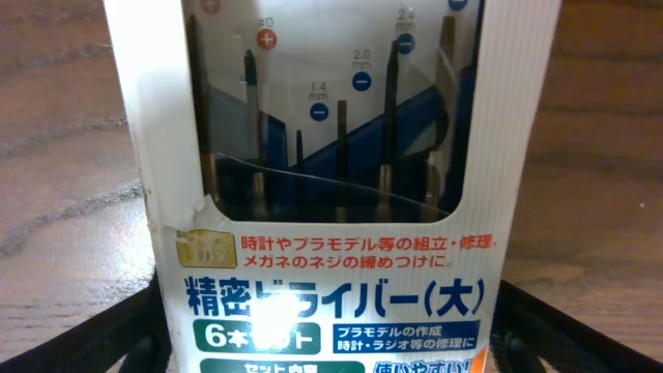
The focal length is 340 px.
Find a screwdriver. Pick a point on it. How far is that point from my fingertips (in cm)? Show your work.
Where the fingertips would meet: pixel (327, 308), depth ≈ 9.5 cm
Screwdriver: pixel (383, 218), depth ≈ 6.7 cm
Forward = object depth − fingertip depth = 6.7 − 9.5 = -2.8 cm
Right of the fingertips ≈ 1.1 cm
Down from the fingertips ≈ -2.8 cm
Straight-line distance = √(forward² + right² + down²) = √((-2.8)² + 1.1² + (-2.8)²) = 4.1 cm
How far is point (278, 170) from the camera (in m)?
0.074
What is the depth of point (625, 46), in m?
0.077
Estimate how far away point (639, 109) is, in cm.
8.2
